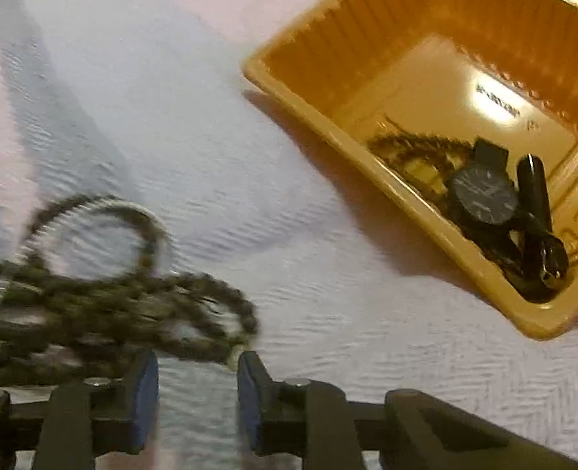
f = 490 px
Input: Between pixel (196,134) and pixel (567,424), which is nearer the lens? Return JSON.
Output: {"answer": "pixel (567,424)"}
Input: Estimate the true distance between pixel (56,27) and pixel (567,424). In cm, please. Return JSON.
Output: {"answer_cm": 58.6}
Input: Depth to pixel (181,204), please. In cm, please. Return JSON.
Output: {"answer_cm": 24.7}
Input: Straight-line distance, pixel (181,204) to pixel (196,134) (cm)? Return JSON.
Output: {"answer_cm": 6.3}
Input: Answer this for the image: pixel (356,364) closer to the camera than pixel (428,415)? Return JSON.
Output: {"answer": false}
